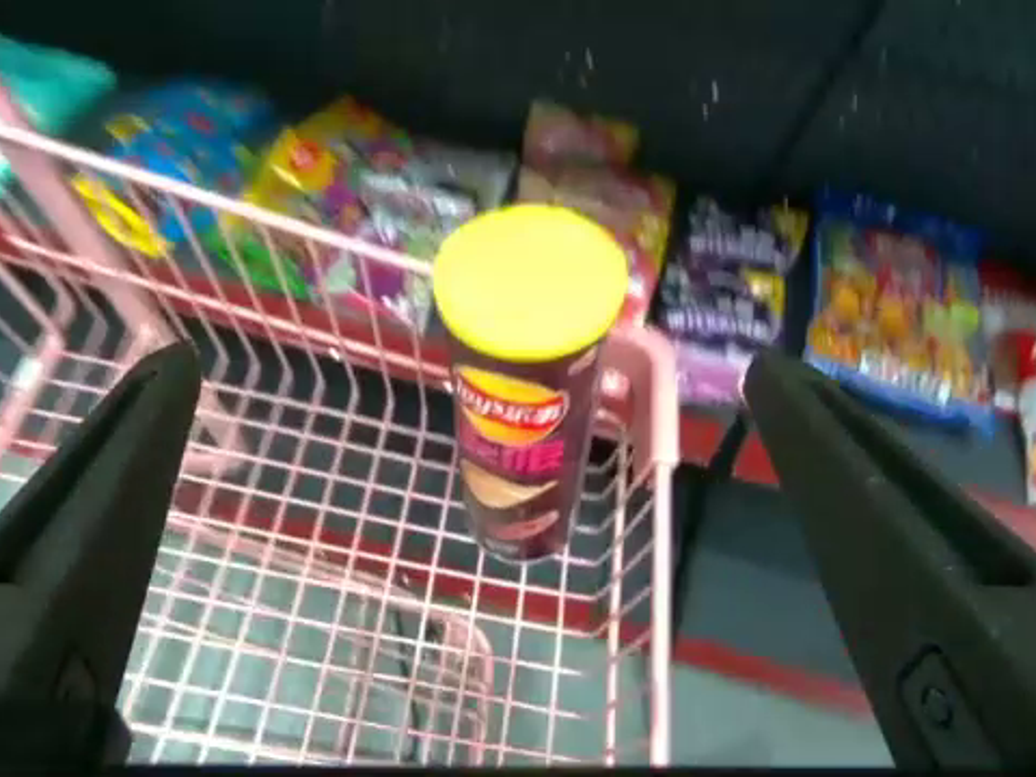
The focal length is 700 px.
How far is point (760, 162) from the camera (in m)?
0.69
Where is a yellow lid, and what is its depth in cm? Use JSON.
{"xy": [527, 262], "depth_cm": 27.6}
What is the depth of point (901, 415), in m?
0.60
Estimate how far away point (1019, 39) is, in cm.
55.6
